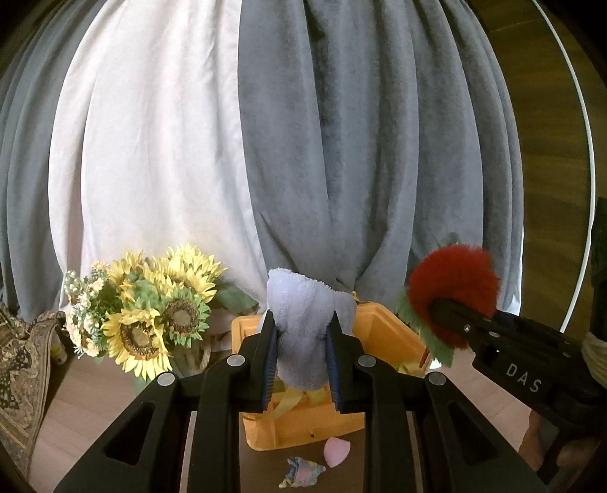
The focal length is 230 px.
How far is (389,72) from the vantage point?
14.09 inches

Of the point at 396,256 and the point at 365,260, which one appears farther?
the point at 365,260

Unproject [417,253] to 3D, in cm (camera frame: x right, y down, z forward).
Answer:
(28.6, 1.4, 53.5)

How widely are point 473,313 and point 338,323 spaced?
0.087m

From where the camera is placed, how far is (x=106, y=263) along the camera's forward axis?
0.328 m

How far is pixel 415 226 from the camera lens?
0.525 meters

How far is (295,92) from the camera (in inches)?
13.41

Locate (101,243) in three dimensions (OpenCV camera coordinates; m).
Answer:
(-0.380, -0.011, 0.318)

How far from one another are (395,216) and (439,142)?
0.219 meters

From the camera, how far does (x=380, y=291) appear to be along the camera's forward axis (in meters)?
0.492

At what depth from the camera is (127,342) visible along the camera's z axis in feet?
0.649

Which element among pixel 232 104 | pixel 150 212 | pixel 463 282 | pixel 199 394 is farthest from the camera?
pixel 232 104

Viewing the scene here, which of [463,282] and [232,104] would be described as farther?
[232,104]

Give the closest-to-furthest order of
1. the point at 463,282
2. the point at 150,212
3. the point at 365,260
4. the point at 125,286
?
the point at 463,282
the point at 125,286
the point at 150,212
the point at 365,260

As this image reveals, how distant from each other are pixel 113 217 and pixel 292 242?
0.350 m

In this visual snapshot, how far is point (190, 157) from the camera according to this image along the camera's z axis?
0.346 metres

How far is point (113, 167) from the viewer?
0.975 feet

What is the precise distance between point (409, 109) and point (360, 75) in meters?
0.126

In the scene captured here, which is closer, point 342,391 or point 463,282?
point 342,391

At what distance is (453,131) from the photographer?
0.388m

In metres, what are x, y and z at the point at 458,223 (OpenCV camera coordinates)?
(0.350, -0.057, 0.443)

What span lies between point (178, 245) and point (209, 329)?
0.201 metres

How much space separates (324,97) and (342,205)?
21.2cm
